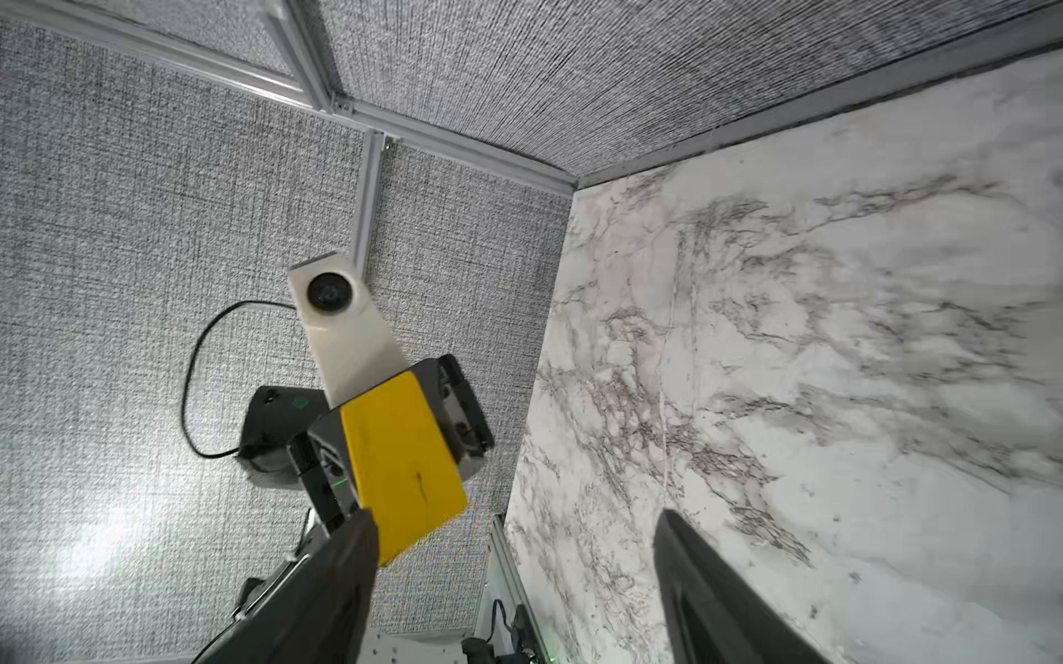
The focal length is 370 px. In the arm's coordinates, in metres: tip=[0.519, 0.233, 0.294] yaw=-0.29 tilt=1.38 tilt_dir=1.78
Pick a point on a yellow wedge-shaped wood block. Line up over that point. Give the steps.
Yellow wedge-shaped wood block: at (403, 460)
Where the gripper would land: (1022, 549)
Gap right in the picture ≈ -0.033 m
Gap up in the picture ≈ 0.022 m
Picture right, in the arm's axes = (cos(yaw), sin(yaw)) = (cos(-0.29), sin(-0.29)) = (0.958, -0.286)
Picture up, in the arm's axes = (-sin(yaw), cos(yaw)) = (0.286, 0.958)
Move = gap right × picture right + gap up × picture up = -0.033 × (0.958, -0.286) + 0.022 × (0.286, 0.958) = (-0.025, 0.031) m
Target = tip + move = (0.519, 0.233) + (-0.025, 0.031) = (0.494, 0.264) m
Distance to move = √((-0.025)² + 0.031²) = 0.040 m
Already lined up (within 0.02 m)? 0.040 ≥ 0.02, so no
